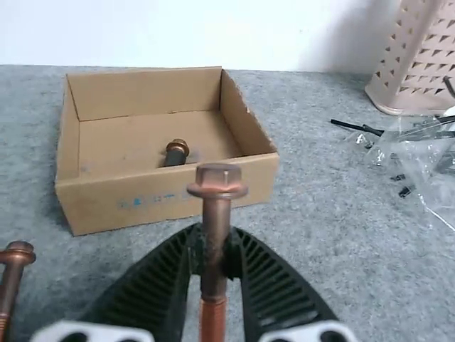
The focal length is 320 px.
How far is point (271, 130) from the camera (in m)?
0.350
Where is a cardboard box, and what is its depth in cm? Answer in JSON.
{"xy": [164, 196], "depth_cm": 22.5}
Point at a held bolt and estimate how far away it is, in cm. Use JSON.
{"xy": [217, 184], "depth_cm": 11.1}
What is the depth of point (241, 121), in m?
0.302
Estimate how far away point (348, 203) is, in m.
0.277
